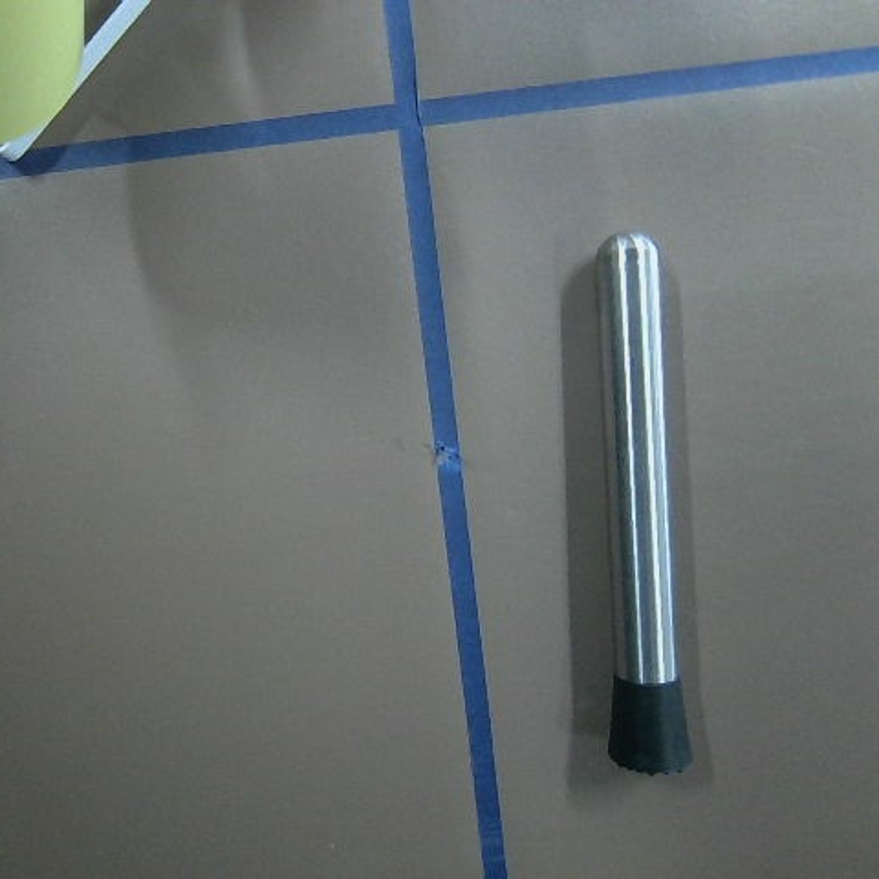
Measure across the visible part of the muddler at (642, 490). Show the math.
Real span ≈ 20.9 cm
Edge pixels: (636, 234), (650, 772)
Span in the image = sqrt((650 - 636)^2 + (772 - 234)^2) = 538 px
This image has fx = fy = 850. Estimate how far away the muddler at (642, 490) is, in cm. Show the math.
Depth = focal length * real span / span in the image = 850 * 20.9 / 538 = 33.0 cm
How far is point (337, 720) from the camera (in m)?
0.354
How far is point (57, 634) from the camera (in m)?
0.349
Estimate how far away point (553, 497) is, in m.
0.346
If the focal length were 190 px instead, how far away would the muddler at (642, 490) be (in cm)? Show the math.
Depth = focal length * real span / span in the image = 190 * 20.9 / 538 = 7.4 cm
